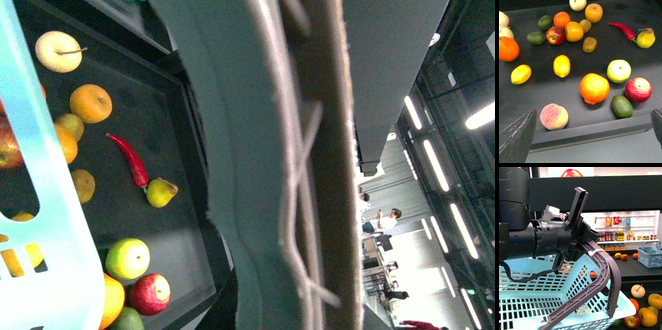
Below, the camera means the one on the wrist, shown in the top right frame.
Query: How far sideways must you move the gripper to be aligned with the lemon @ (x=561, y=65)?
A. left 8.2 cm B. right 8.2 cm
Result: A.
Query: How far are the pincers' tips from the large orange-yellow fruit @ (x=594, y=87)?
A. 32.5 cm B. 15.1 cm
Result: A.
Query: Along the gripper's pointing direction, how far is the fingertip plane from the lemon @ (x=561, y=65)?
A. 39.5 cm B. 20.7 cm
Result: A.
